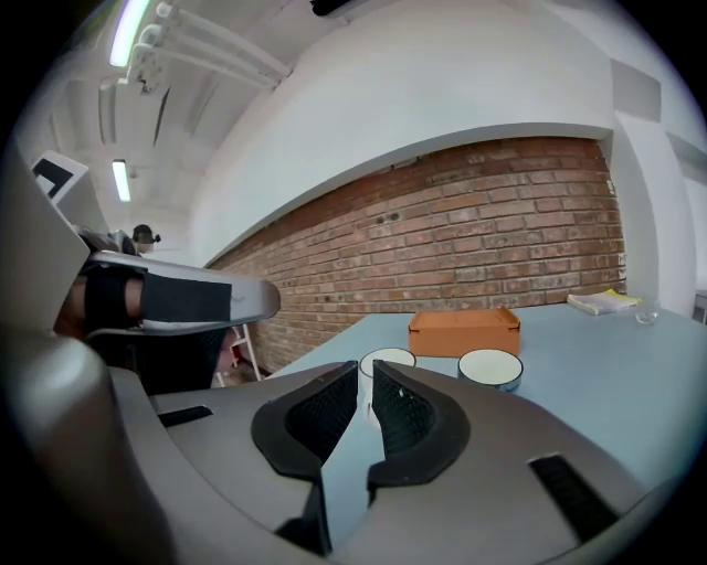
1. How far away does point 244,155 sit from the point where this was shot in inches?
45.0 in.
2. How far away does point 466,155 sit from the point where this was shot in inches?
20.0 in.
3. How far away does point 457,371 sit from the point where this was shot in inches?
6.5 in.
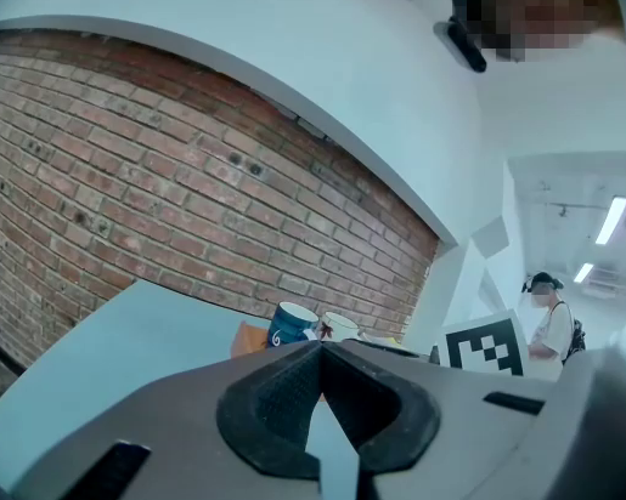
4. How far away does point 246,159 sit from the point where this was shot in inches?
20.3 in.
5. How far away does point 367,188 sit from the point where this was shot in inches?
28.3 in.
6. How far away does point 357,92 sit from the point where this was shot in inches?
19.6 in.
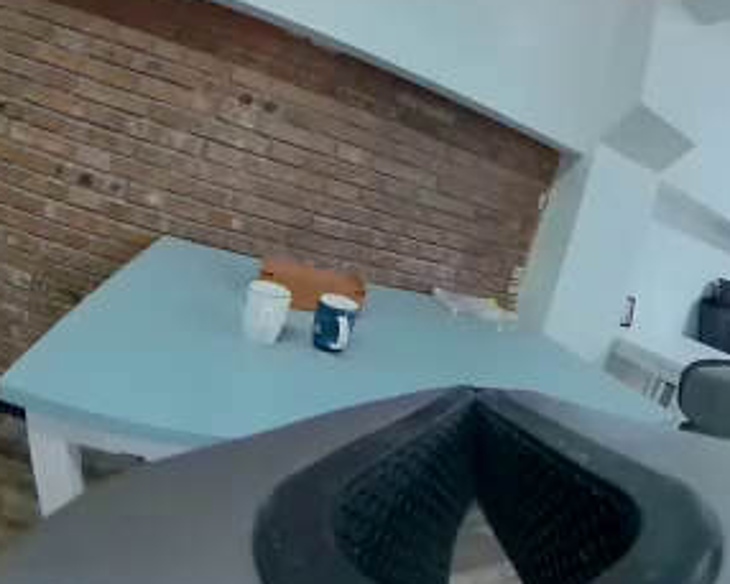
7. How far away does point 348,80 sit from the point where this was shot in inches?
41.7 in.
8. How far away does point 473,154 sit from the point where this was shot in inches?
47.9 in.
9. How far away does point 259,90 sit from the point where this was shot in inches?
40.3 in.
